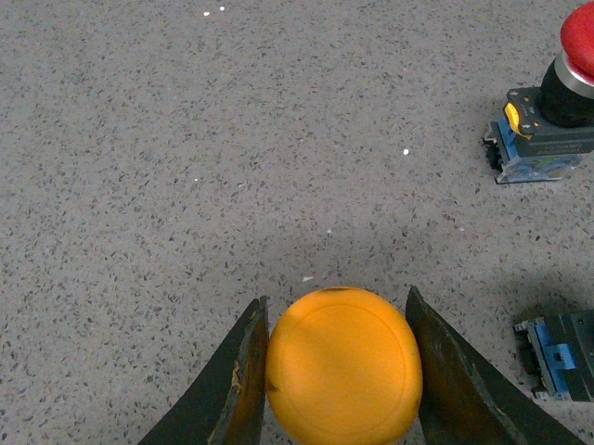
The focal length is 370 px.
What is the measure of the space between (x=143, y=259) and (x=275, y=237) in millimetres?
66

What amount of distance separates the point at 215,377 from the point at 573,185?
7.95 inches

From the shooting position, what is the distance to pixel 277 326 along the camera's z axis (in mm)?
88

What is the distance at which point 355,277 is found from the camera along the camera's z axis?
173mm

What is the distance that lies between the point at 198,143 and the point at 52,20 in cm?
17.0

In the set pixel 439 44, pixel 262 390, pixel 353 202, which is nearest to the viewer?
pixel 262 390

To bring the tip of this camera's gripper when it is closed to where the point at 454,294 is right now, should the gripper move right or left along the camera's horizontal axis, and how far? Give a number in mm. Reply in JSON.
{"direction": "right", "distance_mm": 61}

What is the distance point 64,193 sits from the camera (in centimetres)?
20.2

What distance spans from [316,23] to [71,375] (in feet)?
0.82

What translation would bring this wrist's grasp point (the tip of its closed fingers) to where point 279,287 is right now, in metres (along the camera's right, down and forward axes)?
(-0.018, 0.009, 0.071)

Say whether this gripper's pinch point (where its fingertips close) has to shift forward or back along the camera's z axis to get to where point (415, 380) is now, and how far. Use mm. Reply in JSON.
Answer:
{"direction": "back", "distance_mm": 23}

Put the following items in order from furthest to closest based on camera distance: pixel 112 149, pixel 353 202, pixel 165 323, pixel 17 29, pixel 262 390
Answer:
pixel 17 29
pixel 112 149
pixel 353 202
pixel 165 323
pixel 262 390

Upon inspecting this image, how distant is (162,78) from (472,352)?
0.771ft

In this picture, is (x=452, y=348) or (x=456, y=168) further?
(x=456, y=168)

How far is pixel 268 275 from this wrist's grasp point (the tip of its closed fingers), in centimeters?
7.7

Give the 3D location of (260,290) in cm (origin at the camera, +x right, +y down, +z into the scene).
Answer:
(-1.7, 2.9, 17.2)

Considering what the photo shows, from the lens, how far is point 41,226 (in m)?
0.19

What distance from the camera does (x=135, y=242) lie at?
18.6 cm

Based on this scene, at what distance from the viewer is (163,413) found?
152 mm

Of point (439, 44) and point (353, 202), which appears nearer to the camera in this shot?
point (353, 202)

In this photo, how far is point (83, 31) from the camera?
0.857 ft

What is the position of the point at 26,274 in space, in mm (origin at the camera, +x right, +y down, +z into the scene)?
(-134, 23, 182)

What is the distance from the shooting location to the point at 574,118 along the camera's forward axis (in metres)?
0.15

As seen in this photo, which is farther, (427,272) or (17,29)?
(17,29)

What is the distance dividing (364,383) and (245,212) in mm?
126

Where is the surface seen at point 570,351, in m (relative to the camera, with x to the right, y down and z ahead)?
(0.094, 0.042, 0.125)

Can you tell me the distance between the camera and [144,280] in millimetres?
177
